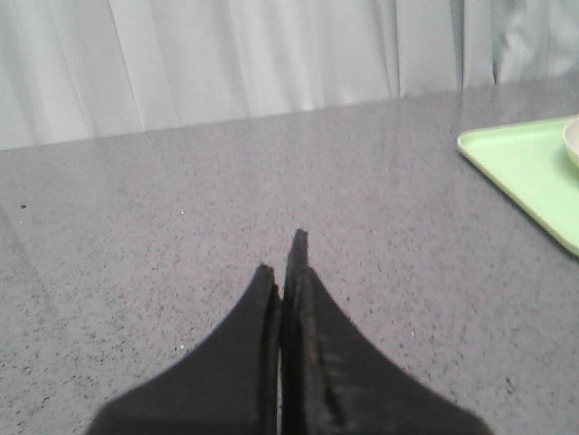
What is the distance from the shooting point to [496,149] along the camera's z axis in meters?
0.518

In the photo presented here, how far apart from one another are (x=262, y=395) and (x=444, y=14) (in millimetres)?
757

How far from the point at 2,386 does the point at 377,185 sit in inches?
14.20

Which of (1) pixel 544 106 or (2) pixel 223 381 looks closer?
(2) pixel 223 381

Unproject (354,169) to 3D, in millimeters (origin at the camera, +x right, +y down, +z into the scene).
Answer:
(74, -33, 515)

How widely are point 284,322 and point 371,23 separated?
2.237 ft

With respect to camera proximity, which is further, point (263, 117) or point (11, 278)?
point (263, 117)

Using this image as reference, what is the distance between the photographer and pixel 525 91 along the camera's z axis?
0.711 m

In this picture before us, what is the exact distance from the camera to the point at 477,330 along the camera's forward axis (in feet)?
0.933

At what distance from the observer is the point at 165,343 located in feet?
1.005

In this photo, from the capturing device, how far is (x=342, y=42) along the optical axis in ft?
2.340

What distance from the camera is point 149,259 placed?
40.0 centimetres

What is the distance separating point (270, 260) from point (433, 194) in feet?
0.598

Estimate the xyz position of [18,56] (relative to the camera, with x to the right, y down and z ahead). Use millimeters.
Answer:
(-418, -216, 687)

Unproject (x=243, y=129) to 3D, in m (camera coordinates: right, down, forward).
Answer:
(-0.074, -0.109, 0.708)

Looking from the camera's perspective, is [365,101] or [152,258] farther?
[365,101]

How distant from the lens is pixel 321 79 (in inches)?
29.06

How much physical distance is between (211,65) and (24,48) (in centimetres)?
28.0

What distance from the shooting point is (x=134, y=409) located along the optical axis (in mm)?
54

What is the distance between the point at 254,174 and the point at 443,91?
40.7 cm

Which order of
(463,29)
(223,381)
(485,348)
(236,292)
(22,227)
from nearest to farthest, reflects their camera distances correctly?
(223,381) → (485,348) → (236,292) → (22,227) → (463,29)

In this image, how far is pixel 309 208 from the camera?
446mm

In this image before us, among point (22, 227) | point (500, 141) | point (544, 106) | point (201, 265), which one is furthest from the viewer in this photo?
point (544, 106)
